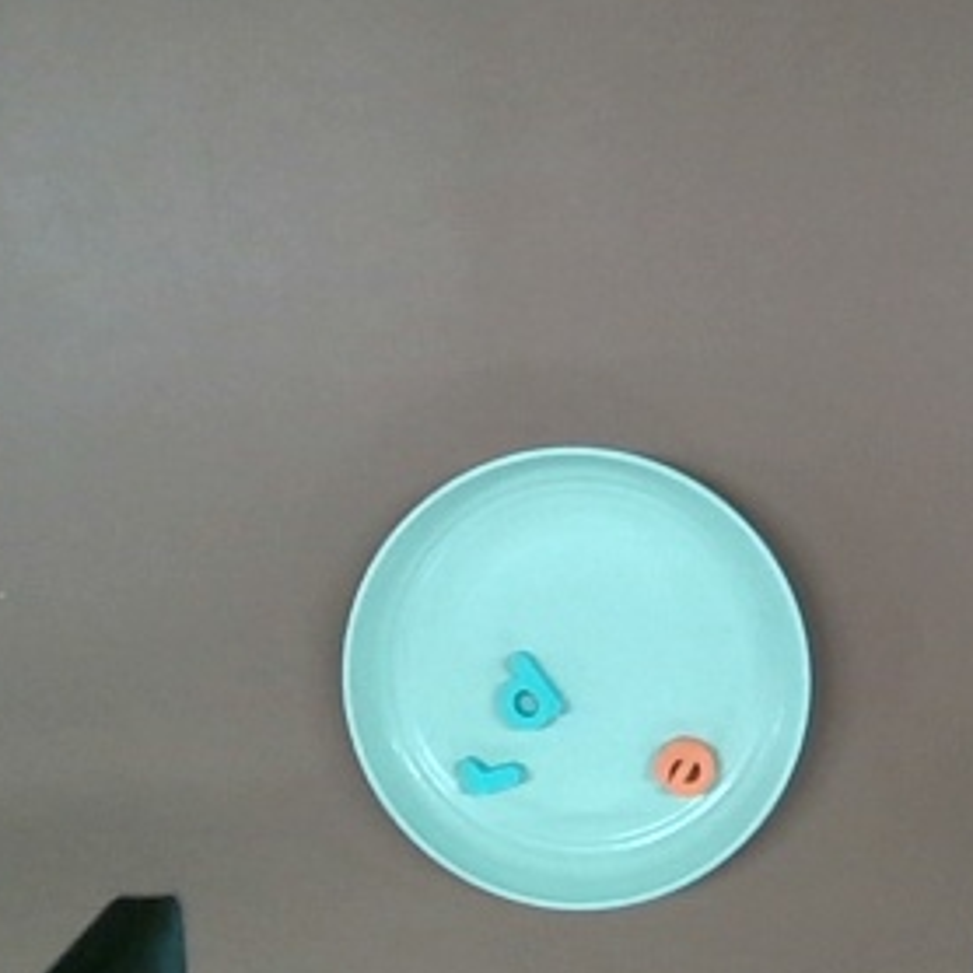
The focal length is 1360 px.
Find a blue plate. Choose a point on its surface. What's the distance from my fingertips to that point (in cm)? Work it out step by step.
Where the fingertips would meet: at (595, 936), depth ≈ 16.4 cm
Blue plate: at (572, 614), depth ≈ 59.0 cm
Ahead = object depth - fingertip depth = 59.0 - 16.4 = 42.6 cm
Right of the fingertips ≈ -3.8 cm
Down from the fingertips ≈ 1.5 cm
Distance = sqrt(ahead^2 + right^2 + down^2) = sqrt(42.6^2 + (-3.8)^2 + 1.5^2) = 42.8 cm
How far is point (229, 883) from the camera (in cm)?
61.5
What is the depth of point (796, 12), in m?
0.57
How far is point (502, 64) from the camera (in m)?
0.58
